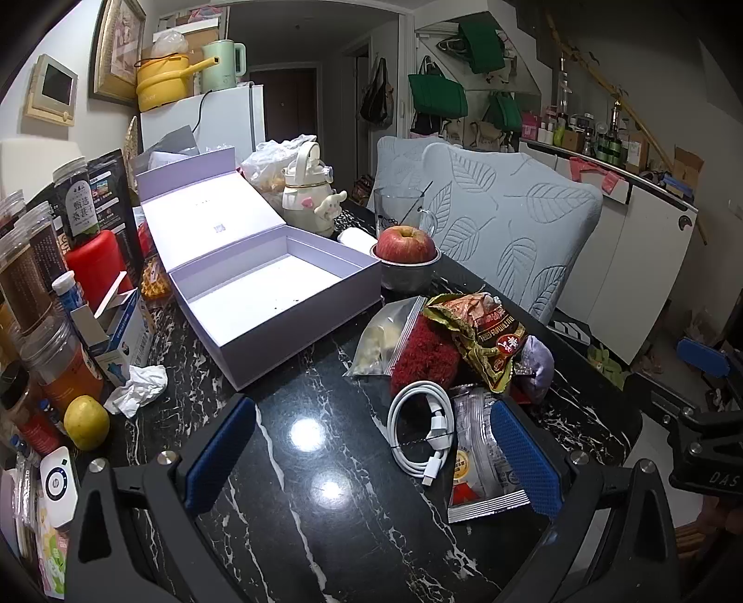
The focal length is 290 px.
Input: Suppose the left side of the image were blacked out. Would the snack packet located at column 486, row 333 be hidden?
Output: no
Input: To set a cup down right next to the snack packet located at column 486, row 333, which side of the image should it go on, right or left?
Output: right
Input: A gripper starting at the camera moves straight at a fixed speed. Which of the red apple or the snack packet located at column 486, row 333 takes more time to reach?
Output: the red apple
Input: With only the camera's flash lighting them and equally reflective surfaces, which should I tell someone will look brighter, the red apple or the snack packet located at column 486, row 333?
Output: the snack packet
